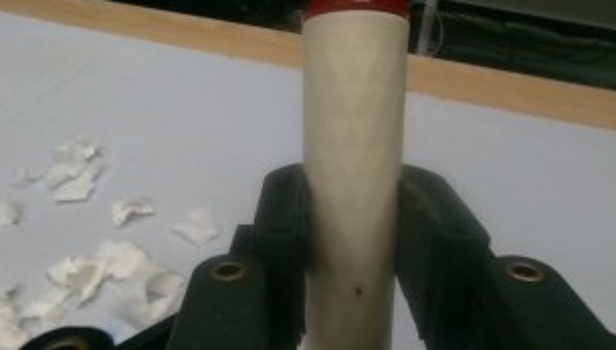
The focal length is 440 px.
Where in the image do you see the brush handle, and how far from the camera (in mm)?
[354, 181], 90 mm

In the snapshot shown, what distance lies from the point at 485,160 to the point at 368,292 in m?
0.245

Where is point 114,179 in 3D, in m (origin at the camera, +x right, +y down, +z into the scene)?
(-0.134, 0.003, 0.305)

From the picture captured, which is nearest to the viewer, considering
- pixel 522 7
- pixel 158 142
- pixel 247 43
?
pixel 158 142

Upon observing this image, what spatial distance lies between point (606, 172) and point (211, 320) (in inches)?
12.74

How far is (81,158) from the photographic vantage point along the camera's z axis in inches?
12.59

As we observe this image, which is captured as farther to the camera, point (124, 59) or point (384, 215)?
point (124, 59)

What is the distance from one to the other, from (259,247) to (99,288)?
204 mm

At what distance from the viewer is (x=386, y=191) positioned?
0.093 m

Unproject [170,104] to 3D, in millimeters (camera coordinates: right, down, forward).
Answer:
(-113, -58, 367)

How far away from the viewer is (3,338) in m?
0.221

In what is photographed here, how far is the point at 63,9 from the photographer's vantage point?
1.775ft

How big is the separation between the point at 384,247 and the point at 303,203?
2.0cm

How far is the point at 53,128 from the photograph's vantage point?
0.347 meters

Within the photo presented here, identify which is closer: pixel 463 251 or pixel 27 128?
pixel 463 251

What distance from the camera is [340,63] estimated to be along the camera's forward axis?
0.286 ft

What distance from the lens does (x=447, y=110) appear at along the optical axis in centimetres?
35.3

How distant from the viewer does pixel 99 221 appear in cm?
27.7
